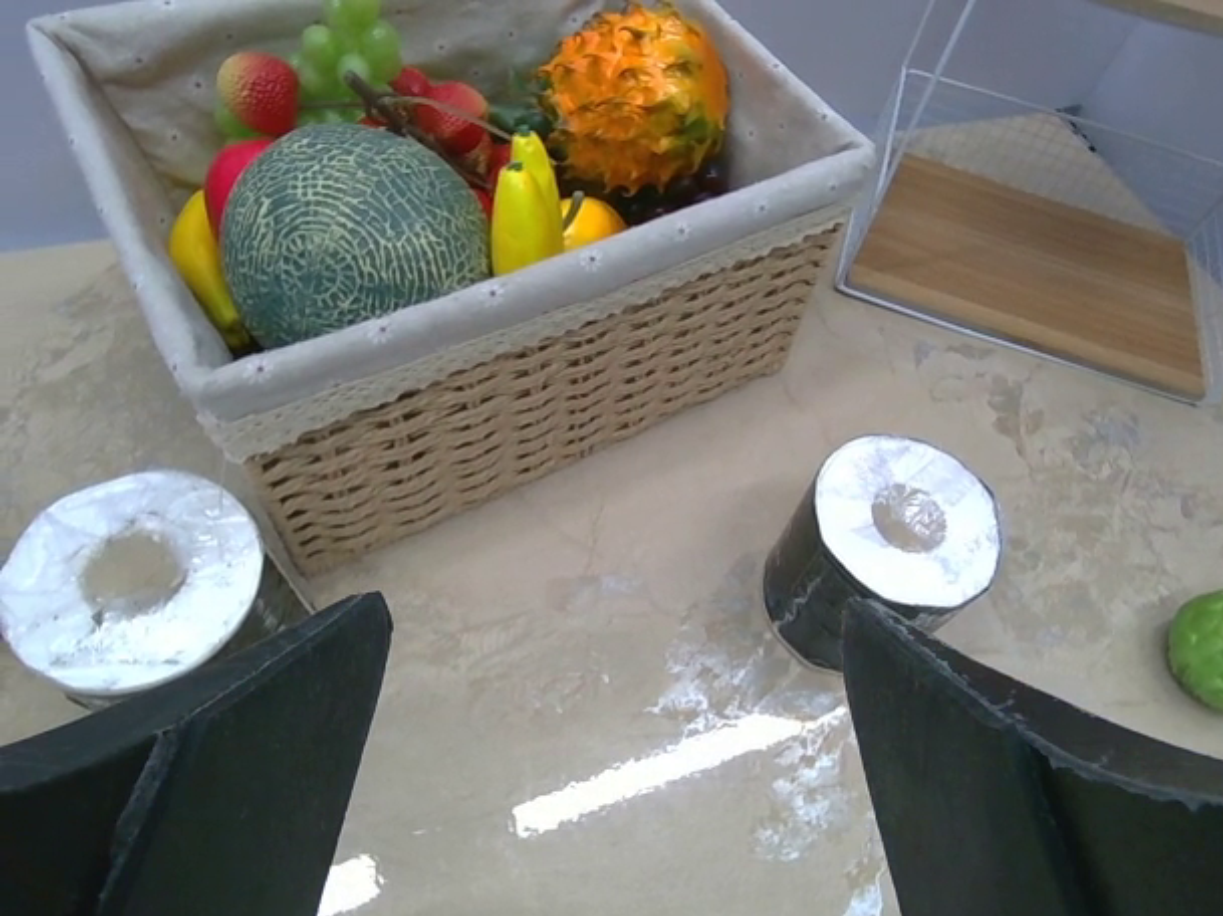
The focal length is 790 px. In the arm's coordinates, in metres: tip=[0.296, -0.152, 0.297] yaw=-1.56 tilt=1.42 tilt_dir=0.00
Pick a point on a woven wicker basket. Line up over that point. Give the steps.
Woven wicker basket: pixel (372, 430)
Spot straight below the gripper: (562, 849)
Gap right in the image ≈ -0.101 m
Gap up in the image ≈ 0.159 m
Image right, in the arm's axes = (cos(yaw), sin(yaw)) = (cos(-1.56), sin(-1.56)) = (0.011, -1.000)
Image up, in the arm's axes = (-sin(yaw), cos(yaw)) = (1.000, 0.011)
Move = gap right · image right + gap up · image up = -0.101 · (0.011, -1.000) + 0.159 · (1.000, 0.011) = (0.158, 0.103) m
Target = tip + move = (0.296, -0.152) + (0.158, 0.103) = (0.454, -0.049) m
Length of the move = √(0.158² + 0.103²) = 0.189 m
Lined up already (within 0.02 m)? 0.189 ≥ 0.02, so no
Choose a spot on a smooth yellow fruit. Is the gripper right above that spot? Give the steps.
Smooth yellow fruit: pixel (193, 250)
Spot straight below the gripper: (562, 849)
Gap right in the image ≈ -0.221 m
Gap up in the image ≈ 0.278 m
Image right, in the arm's axes = (cos(yaw), sin(yaw)) = (cos(-1.56), sin(-1.56)) = (0.011, -1.000)
Image up, in the arm's axes = (-sin(yaw), cos(yaw)) = (1.000, 0.011)
Move = gap right · image right + gap up · image up = -0.221 · (0.011, -1.000) + 0.278 · (1.000, 0.011) = (0.276, 0.224) m
Target = tip + move = (0.296, -0.152) + (0.276, 0.224) = (0.572, 0.072) m
Length of the move = √(0.276² + 0.224²) = 0.355 m
Lined up (within 0.02 m)? 0.355 ≥ 0.02, so no
